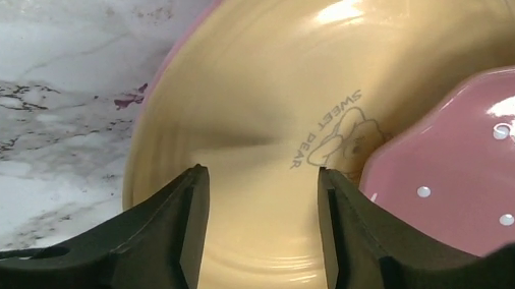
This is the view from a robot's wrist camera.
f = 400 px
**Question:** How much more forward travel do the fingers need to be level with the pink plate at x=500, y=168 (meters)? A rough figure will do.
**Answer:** 0.01 meters more.

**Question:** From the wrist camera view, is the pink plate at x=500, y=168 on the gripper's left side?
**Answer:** No.

